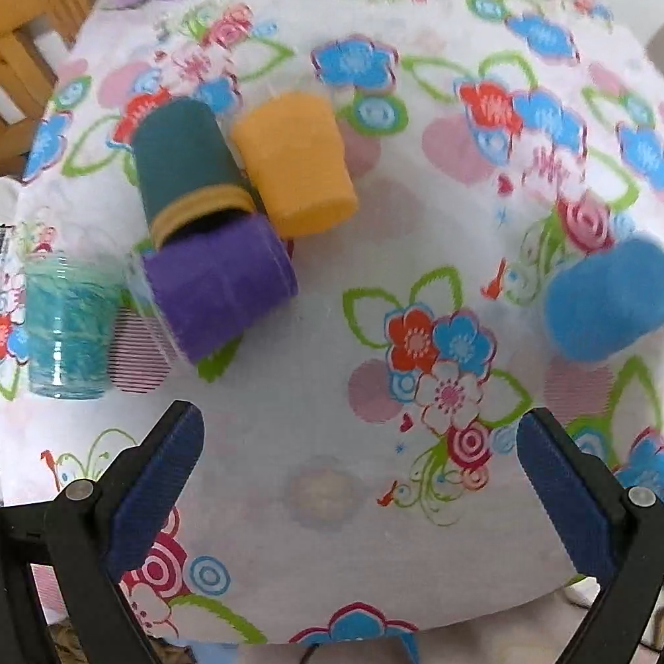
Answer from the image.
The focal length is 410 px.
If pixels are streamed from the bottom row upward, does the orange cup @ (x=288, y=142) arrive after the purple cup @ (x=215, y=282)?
yes

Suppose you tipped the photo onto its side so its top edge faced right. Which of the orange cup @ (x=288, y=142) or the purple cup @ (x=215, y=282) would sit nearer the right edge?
the orange cup

